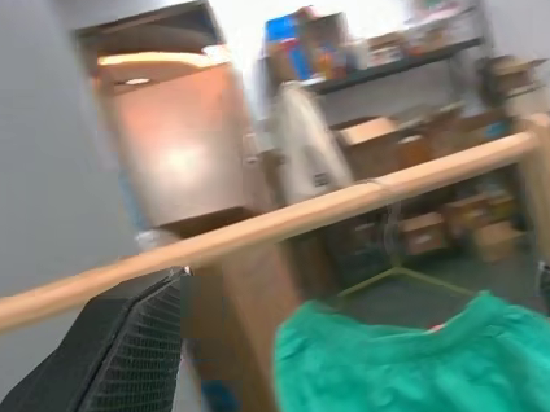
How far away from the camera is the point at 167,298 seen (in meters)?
0.093

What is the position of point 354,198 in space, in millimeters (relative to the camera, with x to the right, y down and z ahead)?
(63, -5, 398)

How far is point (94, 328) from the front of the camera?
7.6 cm

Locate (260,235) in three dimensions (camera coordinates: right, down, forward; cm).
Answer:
(-1.1, 2.3, 39.9)

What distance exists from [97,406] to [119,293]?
25 mm

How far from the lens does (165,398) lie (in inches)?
3.51

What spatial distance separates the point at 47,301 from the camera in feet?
1.258

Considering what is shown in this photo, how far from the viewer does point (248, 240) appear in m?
0.400

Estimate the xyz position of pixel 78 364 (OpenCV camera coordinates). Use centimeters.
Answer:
(-2.6, 2.1, 6.8)

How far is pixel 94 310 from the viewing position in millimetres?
81

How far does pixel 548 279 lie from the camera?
9.6cm

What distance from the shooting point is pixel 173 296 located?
95mm

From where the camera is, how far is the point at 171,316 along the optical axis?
94 millimetres
